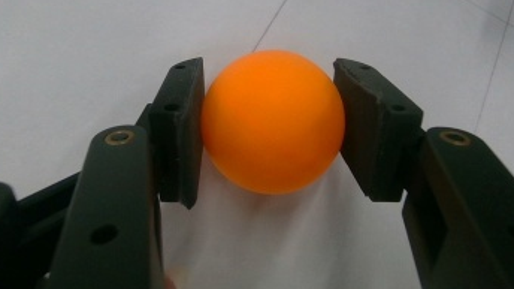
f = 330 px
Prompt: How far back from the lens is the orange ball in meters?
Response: 0.069

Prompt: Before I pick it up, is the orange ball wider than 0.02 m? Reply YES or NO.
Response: YES

